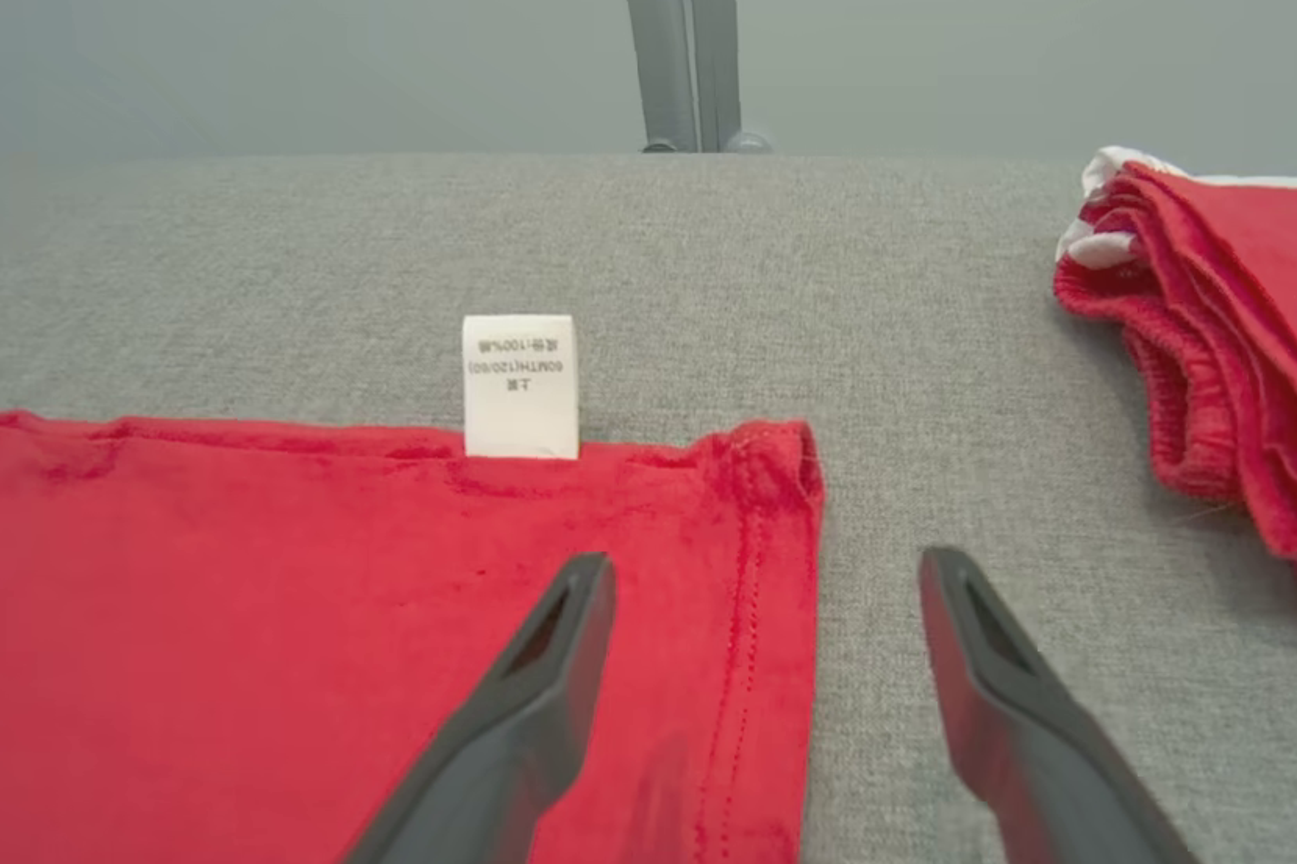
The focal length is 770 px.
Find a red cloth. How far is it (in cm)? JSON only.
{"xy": [122, 636], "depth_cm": 16.0}
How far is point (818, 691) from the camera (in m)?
0.15
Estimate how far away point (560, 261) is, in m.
0.25
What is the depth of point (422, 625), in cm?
16.0
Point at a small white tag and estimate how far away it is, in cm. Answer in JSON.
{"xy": [519, 347], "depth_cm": 17.4}
